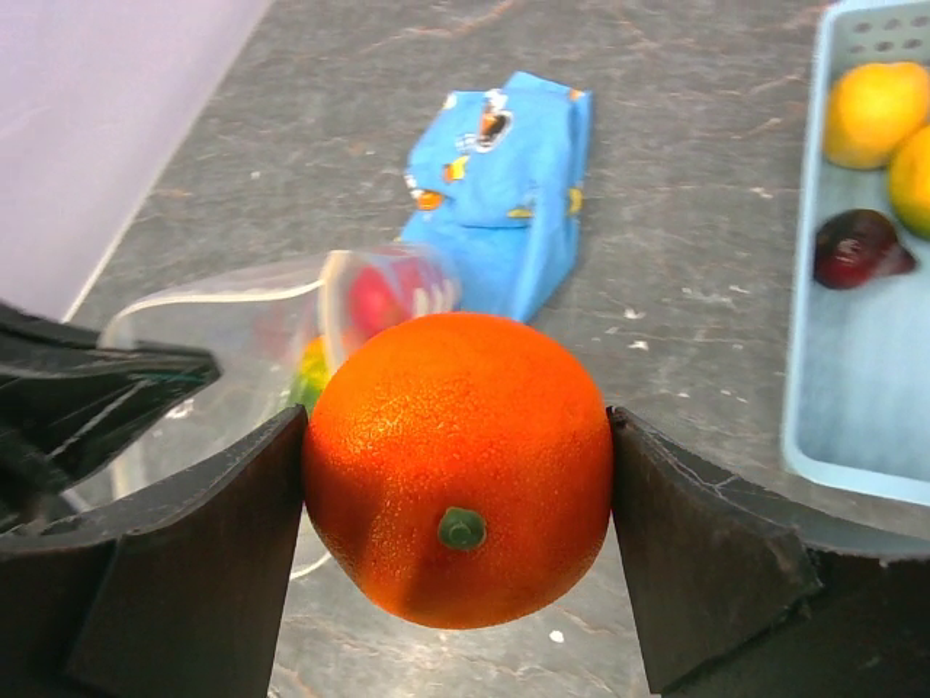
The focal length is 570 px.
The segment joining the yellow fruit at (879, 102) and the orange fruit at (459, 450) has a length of 15.1 in.
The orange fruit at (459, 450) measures 2.7 in across.
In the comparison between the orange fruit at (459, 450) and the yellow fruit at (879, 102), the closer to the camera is the orange fruit.
